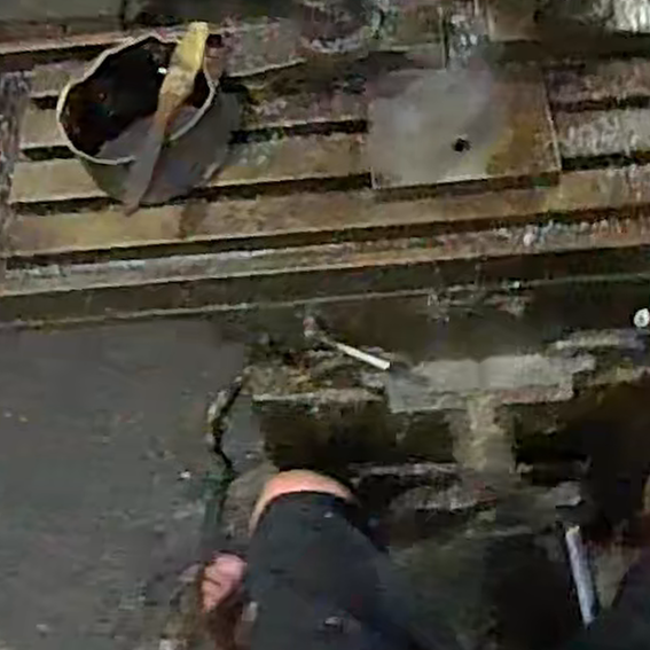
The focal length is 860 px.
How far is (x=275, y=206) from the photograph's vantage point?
23.83 inches

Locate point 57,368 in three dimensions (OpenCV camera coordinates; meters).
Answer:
(-0.426, 0.067, 1.419)

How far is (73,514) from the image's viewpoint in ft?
4.59

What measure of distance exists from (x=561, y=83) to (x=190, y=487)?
3.324 ft

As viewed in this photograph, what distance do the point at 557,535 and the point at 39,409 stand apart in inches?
38.26

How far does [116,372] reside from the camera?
4.639ft

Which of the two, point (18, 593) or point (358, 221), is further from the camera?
point (18, 593)

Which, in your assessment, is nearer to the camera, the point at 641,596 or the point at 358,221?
the point at 358,221

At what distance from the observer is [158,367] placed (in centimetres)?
142.6

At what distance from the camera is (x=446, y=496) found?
651 mm

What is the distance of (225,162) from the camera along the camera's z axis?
63.1 centimetres

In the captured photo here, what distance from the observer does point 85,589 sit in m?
1.38

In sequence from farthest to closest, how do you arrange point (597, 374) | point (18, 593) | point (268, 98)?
1. point (18, 593)
2. point (597, 374)
3. point (268, 98)

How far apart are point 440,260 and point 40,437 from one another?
3.372 ft

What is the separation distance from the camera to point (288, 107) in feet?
2.11

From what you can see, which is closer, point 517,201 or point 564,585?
point 517,201

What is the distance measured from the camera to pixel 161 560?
4.104ft

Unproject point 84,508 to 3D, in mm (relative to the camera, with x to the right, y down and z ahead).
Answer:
(-375, 285, 1402)

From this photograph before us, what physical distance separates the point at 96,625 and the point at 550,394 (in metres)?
0.93

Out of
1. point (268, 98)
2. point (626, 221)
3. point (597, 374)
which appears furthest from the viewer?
point (597, 374)

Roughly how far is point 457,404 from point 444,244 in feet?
0.58

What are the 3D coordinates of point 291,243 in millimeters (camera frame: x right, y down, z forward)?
(-22, -57, 595)

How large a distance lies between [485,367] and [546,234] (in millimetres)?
162
